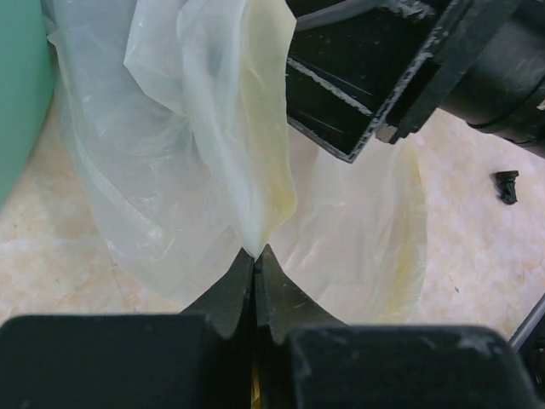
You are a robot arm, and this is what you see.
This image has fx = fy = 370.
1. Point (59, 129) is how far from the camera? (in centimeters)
28.8
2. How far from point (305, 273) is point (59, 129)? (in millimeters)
244
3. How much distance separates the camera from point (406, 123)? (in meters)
0.169
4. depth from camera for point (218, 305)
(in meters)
0.084
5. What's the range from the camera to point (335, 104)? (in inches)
6.3
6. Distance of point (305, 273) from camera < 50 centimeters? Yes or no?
yes
